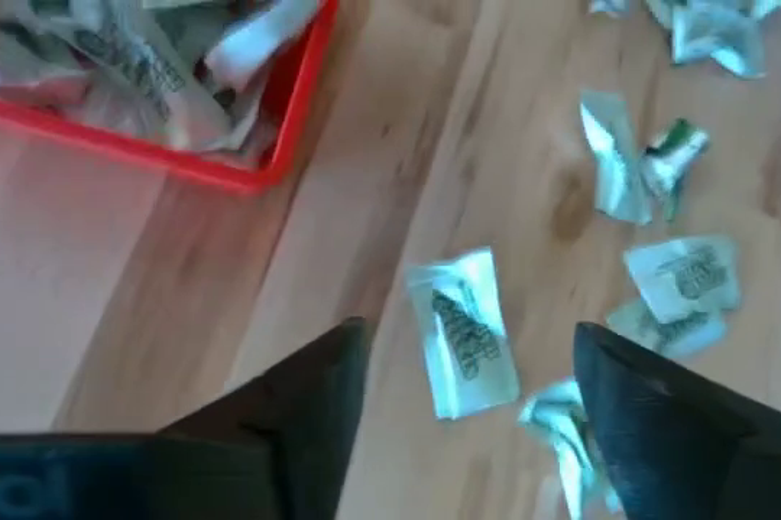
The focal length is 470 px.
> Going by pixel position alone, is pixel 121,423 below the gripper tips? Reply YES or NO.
YES
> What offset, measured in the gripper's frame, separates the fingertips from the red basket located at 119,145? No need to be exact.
4 inches left, then 2 inches up, then 2 inches forward
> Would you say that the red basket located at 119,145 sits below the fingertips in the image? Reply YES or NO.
NO
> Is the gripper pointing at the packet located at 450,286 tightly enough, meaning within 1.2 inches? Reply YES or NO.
YES
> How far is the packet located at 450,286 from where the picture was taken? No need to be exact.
approx. 7 inches
